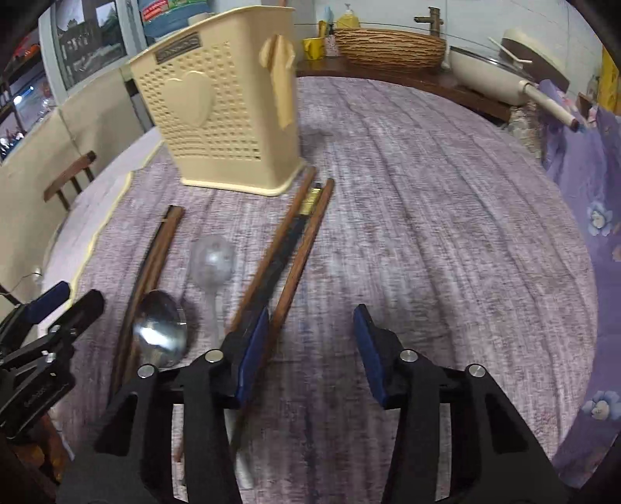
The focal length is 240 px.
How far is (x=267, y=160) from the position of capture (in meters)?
0.175

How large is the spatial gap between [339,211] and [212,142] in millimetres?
121

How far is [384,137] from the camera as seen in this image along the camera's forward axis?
0.822ft

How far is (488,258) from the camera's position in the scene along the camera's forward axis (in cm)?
14.2

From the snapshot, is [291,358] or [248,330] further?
[291,358]

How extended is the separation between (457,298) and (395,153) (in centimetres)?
16.5

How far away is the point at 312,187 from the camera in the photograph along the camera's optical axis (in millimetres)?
199

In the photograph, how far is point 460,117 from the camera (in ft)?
1.009

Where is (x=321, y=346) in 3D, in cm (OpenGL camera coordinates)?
(0.5, -5.2, -12.1)

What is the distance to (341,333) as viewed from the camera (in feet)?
0.409

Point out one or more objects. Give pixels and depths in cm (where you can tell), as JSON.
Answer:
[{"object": "metal spoon", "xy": [161, 333], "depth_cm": 11.1}, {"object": "woven basket", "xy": [387, 47]}, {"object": "cream perforated utensil holder", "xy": [221, 109], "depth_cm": 14.2}, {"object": "clear plastic spoon", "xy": [214, 264]}, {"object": "pan", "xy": [492, 74]}]

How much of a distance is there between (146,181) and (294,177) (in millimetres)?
206

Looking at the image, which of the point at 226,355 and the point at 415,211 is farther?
the point at 415,211

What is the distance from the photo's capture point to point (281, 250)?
159 mm

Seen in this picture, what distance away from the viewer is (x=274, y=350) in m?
0.122

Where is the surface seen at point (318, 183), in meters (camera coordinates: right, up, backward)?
(0.006, 0.057, -0.199)

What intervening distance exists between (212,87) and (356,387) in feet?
0.675

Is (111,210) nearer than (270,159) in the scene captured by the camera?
No
